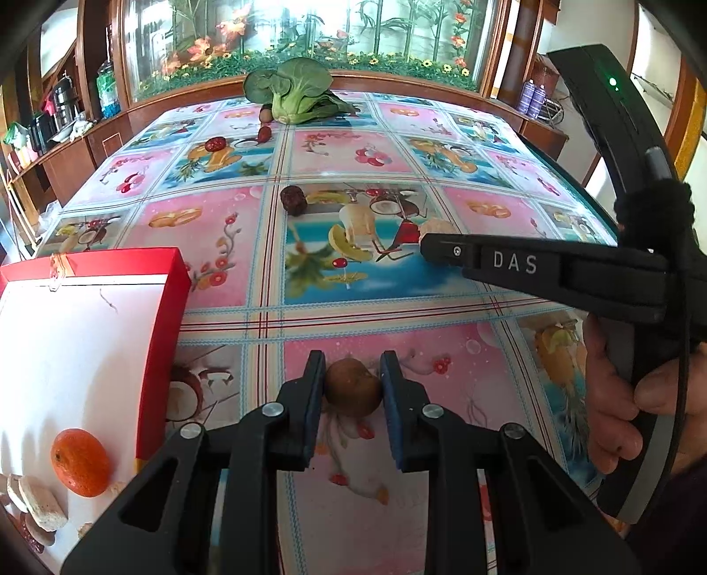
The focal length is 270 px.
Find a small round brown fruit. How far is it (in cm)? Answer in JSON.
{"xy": [352, 390], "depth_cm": 10.3}
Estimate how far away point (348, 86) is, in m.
0.93
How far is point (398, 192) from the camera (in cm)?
22.8
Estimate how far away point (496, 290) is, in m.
0.17
